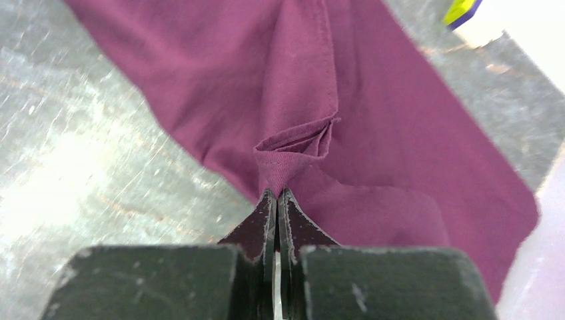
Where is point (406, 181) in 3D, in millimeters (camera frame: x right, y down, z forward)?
(143, 23, 327)

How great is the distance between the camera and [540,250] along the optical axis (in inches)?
14.19

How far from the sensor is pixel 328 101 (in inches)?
7.24

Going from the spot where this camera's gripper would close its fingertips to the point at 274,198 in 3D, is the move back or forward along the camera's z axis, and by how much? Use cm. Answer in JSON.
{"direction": "back", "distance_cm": 2.4}

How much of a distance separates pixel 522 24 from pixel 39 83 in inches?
22.91

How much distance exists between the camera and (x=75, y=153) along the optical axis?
0.254 meters

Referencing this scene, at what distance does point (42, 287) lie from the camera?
0.236m

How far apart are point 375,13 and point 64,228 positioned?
392 millimetres

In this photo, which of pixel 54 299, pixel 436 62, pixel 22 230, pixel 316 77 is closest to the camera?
pixel 54 299

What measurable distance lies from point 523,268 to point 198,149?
0.409 m

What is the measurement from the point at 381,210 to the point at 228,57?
0.207 meters

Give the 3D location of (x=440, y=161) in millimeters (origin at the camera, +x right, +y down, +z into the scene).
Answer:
(189, 0, 340)

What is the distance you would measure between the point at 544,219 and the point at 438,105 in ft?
0.678

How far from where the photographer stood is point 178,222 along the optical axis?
0.876 feet

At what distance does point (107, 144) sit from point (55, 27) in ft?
0.391

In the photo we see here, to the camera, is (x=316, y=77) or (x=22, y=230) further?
(x=22, y=230)

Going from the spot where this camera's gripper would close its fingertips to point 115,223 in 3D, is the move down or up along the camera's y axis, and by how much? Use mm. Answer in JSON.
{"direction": "down", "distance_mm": 38}

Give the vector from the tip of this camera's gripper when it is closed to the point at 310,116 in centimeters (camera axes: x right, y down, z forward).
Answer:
(2.0, -4.5, 3.1)

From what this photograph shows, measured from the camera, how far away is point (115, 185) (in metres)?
0.259

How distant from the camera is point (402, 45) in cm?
34.6

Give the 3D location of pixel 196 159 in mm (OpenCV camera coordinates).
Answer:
(-80, -2, 273)

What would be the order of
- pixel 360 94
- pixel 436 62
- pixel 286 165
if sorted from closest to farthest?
pixel 286 165, pixel 360 94, pixel 436 62

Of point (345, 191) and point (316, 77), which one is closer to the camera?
point (316, 77)

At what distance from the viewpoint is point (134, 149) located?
0.872 feet

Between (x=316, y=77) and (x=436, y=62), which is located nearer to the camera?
(x=316, y=77)

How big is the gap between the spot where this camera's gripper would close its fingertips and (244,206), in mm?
140

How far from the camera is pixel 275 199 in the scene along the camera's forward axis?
0.125 meters
